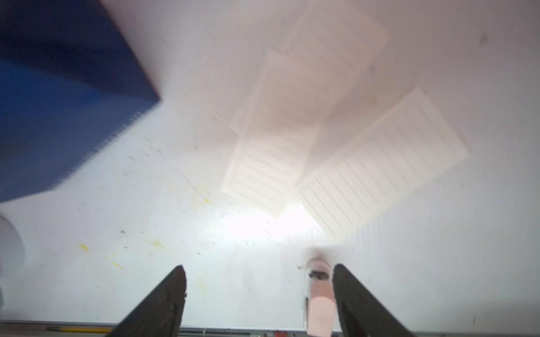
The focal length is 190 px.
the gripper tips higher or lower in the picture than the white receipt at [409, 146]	Lower.
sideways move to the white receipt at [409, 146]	Right by 13.4 centimeters.
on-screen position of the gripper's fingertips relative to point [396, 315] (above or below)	Above.
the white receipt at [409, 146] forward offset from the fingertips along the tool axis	10.0 centimeters.
